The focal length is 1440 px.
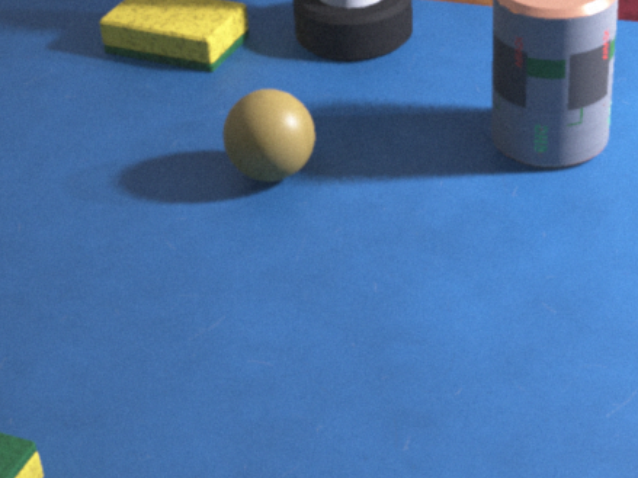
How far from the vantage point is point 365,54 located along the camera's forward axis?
1.01 m

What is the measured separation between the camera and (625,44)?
3.343ft

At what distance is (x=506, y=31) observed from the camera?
85.6cm

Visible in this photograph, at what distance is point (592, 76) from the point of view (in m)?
0.86

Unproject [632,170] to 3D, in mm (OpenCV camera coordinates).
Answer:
(194, -42, 890)

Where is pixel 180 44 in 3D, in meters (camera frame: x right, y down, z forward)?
(-0.097, -0.137, 1.018)

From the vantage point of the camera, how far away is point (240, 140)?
87.3 cm

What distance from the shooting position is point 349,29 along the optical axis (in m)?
1.00

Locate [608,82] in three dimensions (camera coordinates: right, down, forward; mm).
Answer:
(176, -96, 876)

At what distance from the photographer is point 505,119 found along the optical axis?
89.2 centimetres

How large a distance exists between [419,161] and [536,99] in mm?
89

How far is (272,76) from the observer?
1.01 metres

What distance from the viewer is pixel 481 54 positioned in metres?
1.02
